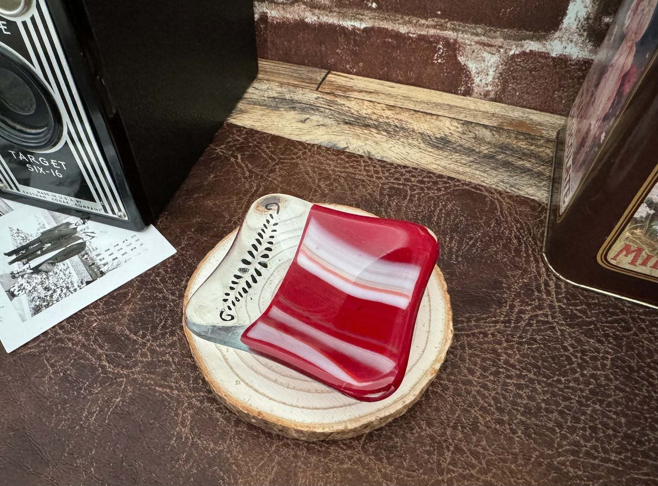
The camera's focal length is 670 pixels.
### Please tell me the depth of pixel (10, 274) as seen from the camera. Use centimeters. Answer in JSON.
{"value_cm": 30.5}

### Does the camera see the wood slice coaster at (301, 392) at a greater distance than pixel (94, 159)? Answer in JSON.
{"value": false}

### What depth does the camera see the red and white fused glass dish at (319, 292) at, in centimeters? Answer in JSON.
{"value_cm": 27.0}

